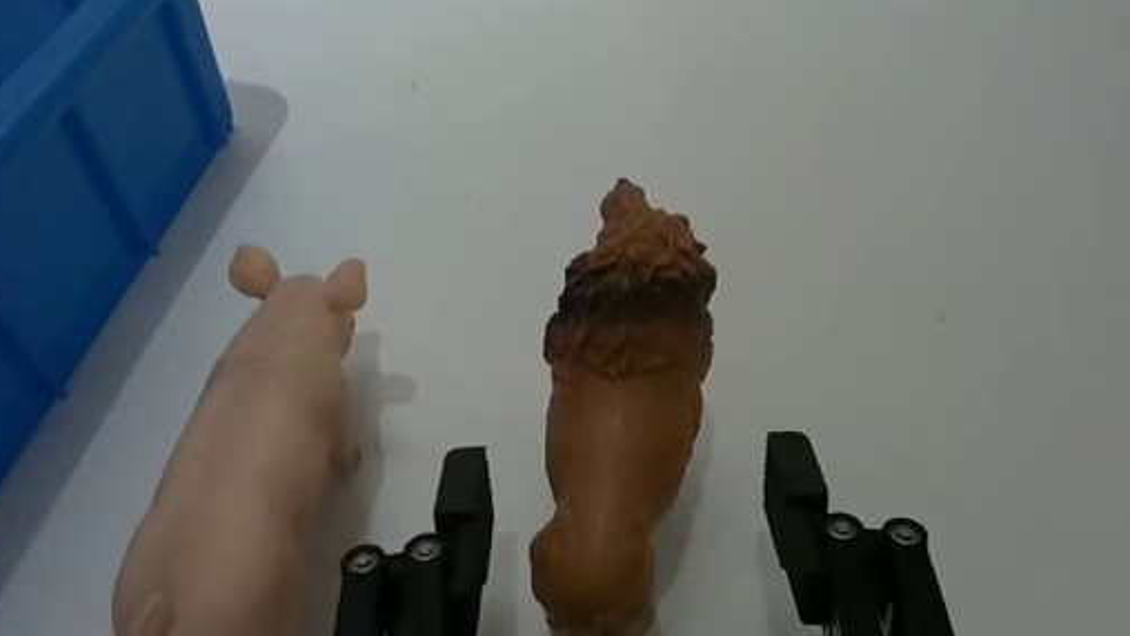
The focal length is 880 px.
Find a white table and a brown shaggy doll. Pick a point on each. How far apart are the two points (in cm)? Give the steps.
White table: at (1053, 159), depth ≈ 30.0 cm
Brown shaggy doll: at (628, 383), depth ≈ 16.4 cm
Gap across the image ≈ 16.0 cm
Depth gap = 30.0 - 16.4 = 13.6 cm
Distance = √(gap across the image² + depth gap²) = √(16.0² + 13.6²) = 21.0 cm
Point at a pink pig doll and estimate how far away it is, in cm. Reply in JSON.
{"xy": [263, 472], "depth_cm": 16.0}
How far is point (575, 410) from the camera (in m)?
0.16
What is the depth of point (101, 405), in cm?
21.7
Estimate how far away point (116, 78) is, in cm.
21.5
